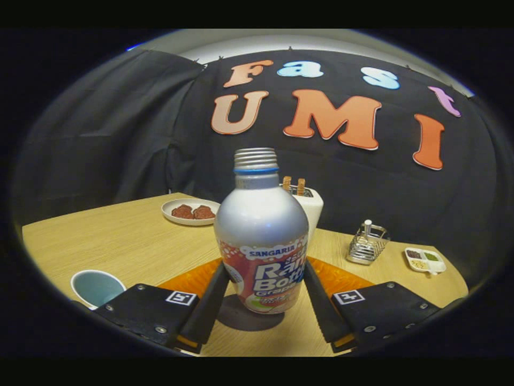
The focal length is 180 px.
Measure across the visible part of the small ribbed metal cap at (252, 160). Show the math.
True size ≈ 2.5 cm
Edge pixels: (234, 160), (276, 160)
Size in the image = 276 - 234 = 42 px
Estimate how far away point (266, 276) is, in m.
0.10
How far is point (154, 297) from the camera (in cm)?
6.5
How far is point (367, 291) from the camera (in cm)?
7.1
